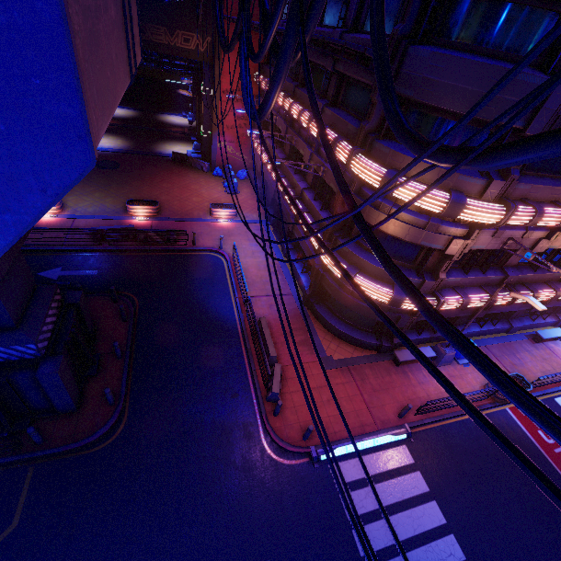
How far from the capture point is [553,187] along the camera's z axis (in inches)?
453

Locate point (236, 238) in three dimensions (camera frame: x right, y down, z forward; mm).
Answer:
(-3362, -3228, 22545)

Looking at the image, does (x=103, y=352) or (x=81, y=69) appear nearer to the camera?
(x=81, y=69)

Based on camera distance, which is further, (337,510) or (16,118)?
(337,510)

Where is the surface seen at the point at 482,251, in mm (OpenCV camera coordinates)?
(9249, -1339, 13483)

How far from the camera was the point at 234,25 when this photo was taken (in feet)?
77.9

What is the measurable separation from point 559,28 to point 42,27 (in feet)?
14.1

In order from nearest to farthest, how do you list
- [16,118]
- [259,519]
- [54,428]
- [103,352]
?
[16,118] < [259,519] < [54,428] < [103,352]

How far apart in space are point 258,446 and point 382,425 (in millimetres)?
5690

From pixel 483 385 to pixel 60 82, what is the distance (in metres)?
20.5

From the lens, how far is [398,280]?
1.78 m

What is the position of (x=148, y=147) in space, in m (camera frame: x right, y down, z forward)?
(-14.79, -14.90, 32.78)

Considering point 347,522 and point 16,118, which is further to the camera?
point 347,522

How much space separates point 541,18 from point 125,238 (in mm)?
21065

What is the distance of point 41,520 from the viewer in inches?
362

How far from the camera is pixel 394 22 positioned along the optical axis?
34.6 feet

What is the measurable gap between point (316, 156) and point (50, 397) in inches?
641

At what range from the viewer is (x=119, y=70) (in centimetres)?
623

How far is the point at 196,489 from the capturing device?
34.5ft

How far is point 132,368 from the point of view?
1344 cm

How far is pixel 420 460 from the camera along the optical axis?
42.0ft

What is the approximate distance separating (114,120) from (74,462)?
4074 cm

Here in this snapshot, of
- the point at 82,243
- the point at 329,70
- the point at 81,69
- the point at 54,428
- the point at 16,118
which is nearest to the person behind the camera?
the point at 16,118
